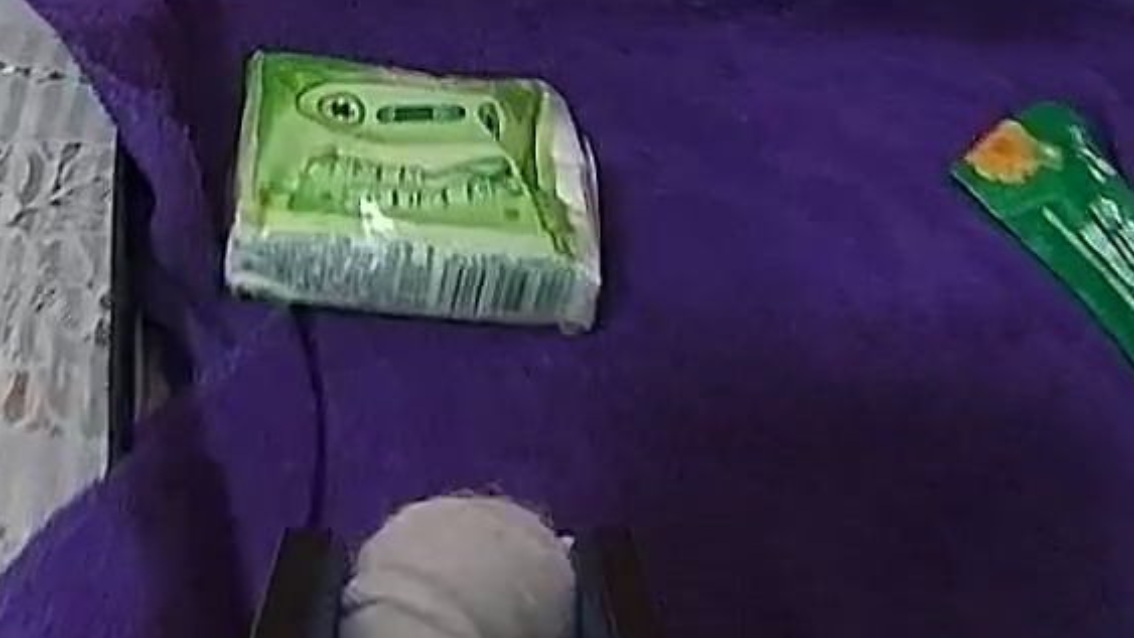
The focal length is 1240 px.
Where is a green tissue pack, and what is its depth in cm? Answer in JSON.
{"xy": [389, 192], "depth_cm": 23.6}
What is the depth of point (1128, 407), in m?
0.276
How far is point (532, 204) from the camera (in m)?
0.242
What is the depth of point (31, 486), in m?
0.219
